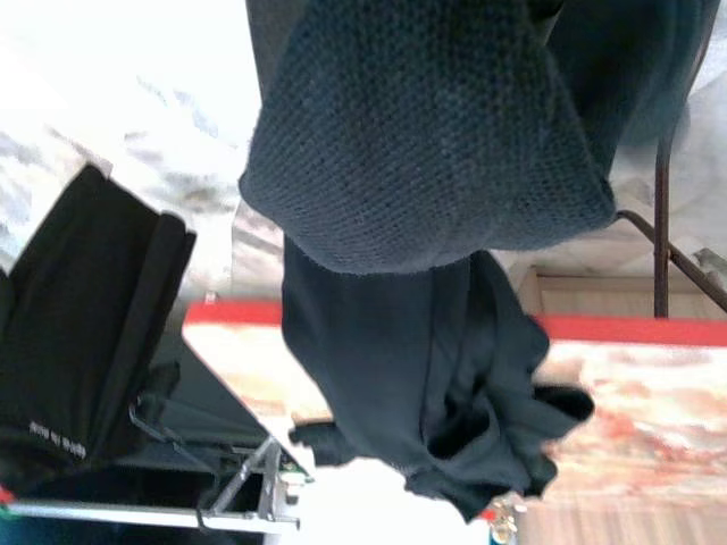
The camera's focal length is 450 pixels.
Order point (x=411, y=191) and point (x=150, y=317) by distance to the camera: which is closest? point (x=411, y=191)
Which sits further from the lens, point (x=340, y=51) or point (x=132, y=164)? point (x=132, y=164)
